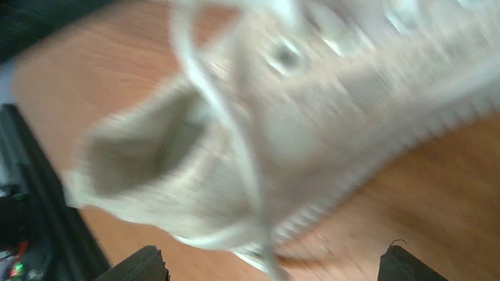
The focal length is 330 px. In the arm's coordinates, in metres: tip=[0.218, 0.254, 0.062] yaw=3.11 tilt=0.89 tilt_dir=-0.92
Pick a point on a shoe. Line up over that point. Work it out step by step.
Shoe: pixel (359, 54)
Where the gripper would land: (354, 248)
Error right in the picture ≈ 0.031 m
Error up in the picture ≈ 0.055 m
Picture right, in the arm's axes = (cos(yaw), sin(yaw)) = (cos(3.11), sin(3.11)) = (-1.000, 0.032)
Picture up, in the arm's axes = (-sin(yaw), cos(yaw)) = (-0.032, -1.000)
Move = error right × picture right + error up × picture up = 0.031 × (-1.000, 0.032) + 0.055 × (-0.032, -1.000) = (-0.033, -0.054) m
New position = tip + move = (0.218, 0.254) + (-0.033, -0.054) = (0.185, 0.200) m
Length of the move = √((-0.033)² + (-0.054)²) = 0.063 m
Lined up to begin with (within 0.02 m)? 0.063 ≥ 0.02, so no
